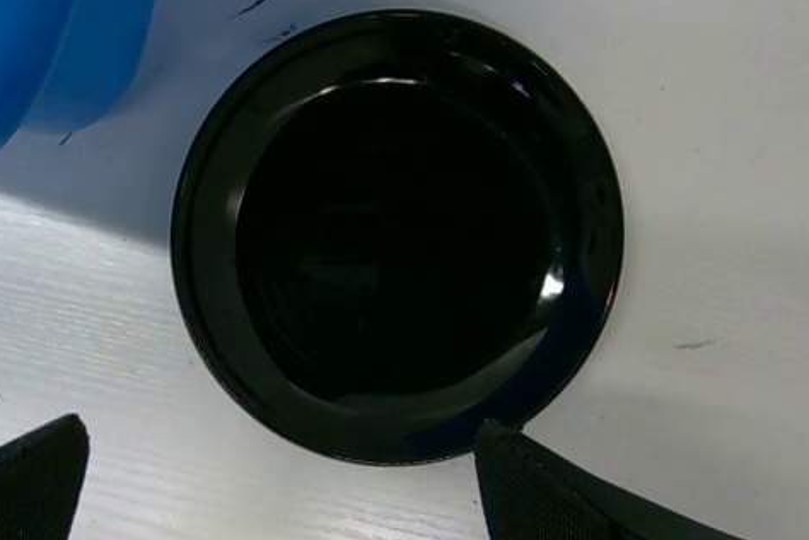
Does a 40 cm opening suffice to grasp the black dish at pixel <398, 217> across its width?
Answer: yes
